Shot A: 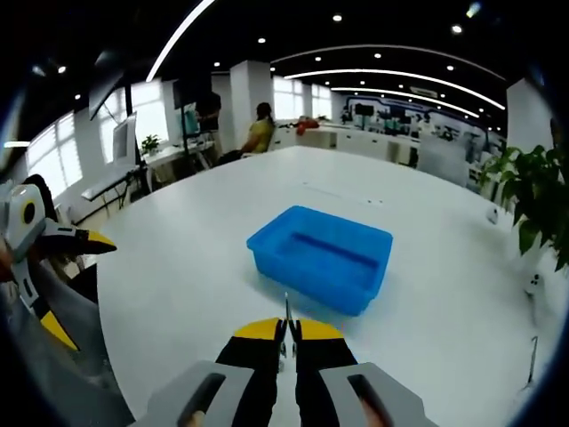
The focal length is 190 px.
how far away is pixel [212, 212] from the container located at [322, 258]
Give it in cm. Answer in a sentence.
The distance from the container located at [322, 258] to pixel [212, 212] is 28.6 cm.
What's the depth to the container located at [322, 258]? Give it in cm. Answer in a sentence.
The distance from the camera to the container located at [322, 258] is 27.7 cm.
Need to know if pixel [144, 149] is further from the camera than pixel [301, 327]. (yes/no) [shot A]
Yes.
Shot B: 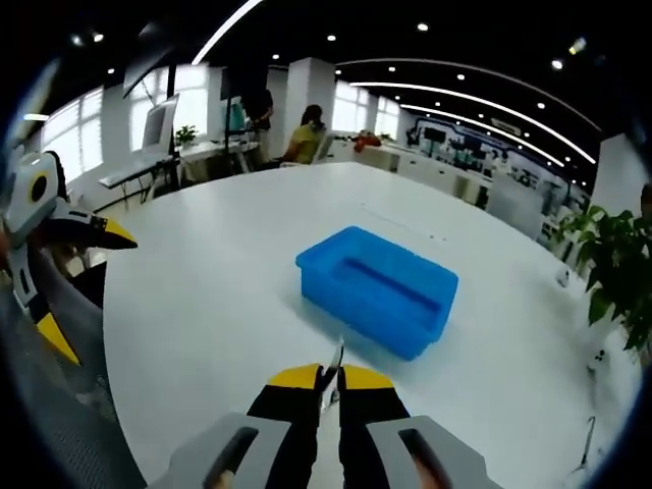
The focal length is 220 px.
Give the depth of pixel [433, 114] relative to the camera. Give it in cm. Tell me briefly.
The range from the camera to pixel [433, 114] is 449.4 cm.
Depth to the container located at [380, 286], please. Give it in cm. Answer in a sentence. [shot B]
From the lens, the container located at [380, 286] is about 28.3 cm away.
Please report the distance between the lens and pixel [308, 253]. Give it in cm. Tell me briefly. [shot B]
The range from the camera to pixel [308, 253] is 24.4 cm.
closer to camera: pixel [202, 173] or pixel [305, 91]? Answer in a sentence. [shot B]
Of pixel [202, 173] and pixel [305, 91], nearest the camera position is pixel [202, 173].
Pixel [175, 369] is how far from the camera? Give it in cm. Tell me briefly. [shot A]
Pixel [175, 369] sits 13.1 cm from the camera.
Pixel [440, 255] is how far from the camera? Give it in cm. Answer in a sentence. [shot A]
As far as I can tell, pixel [440, 255] is 25.8 cm from the camera.
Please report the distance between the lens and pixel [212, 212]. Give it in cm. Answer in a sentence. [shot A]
Seen from the camera, pixel [212, 212] lies at a depth of 42.3 cm.
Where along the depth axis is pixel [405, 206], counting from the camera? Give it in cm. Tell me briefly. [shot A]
In camera coordinates, pixel [405, 206] has a depth of 41.3 cm.
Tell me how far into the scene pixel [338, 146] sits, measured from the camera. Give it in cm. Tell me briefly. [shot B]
The camera sees pixel [338, 146] at a depth of 304.5 cm.
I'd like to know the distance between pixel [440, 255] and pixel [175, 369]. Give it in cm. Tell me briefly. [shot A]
The distance of pixel [440, 255] from pixel [175, 369] is about 43.6 cm.
